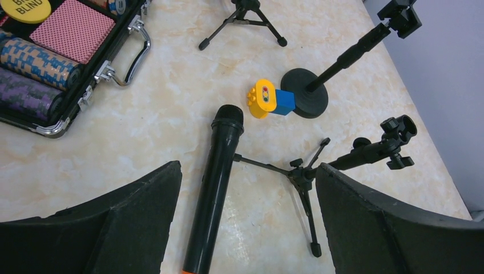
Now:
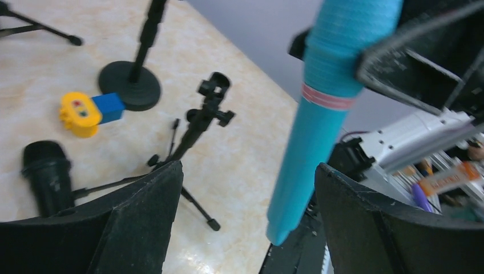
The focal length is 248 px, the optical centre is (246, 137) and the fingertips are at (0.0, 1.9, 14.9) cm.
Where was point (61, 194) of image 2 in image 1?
[228, 151]
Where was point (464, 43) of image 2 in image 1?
out of view
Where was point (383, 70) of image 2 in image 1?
out of view
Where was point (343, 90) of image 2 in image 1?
out of view
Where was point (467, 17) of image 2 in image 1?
out of view
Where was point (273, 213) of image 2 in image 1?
out of view
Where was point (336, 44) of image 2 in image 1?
out of view
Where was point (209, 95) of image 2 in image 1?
[393, 133]
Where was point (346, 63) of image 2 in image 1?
out of view
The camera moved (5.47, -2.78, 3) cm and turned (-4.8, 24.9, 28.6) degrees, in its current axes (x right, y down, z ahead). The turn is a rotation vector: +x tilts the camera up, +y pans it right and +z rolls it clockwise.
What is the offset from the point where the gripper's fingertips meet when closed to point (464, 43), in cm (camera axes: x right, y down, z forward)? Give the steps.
In image 1: out of view, so can't triangulate
Depth ≈ 14.6 cm
Right of the camera ≈ 13.1 cm
Down from the camera ≈ -5.6 cm
Offset = (right, down, depth) - fingertips = (13.1, -5.6, 14.6) - (0.0, 1.9, 14.9) = (13.1, -7.5, -0.3) cm
Between the fingers? no
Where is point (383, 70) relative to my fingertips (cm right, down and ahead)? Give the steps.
In image 1: out of view, so can't triangulate
Depth ≈ 13.2 cm
Right of the camera = (x - centre x) × depth / focal length = (383 - 246) × 13.2 / 248 = 7.3 cm
Down from the camera = (y - centre y) × depth / focal length = (70 - 137) × 13.2 / 248 = -3.6 cm
Offset = (right, down, depth) - fingertips = (7.3, -3.6, 13.2) - (0.0, 1.9, 14.9) = (7.3, -5.5, -1.7) cm
Between the fingers? no
